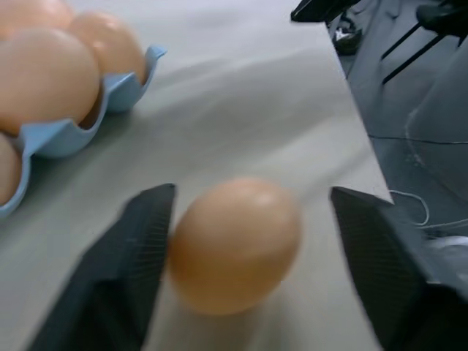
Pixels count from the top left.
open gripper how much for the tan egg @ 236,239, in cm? Approximately 3.8 cm
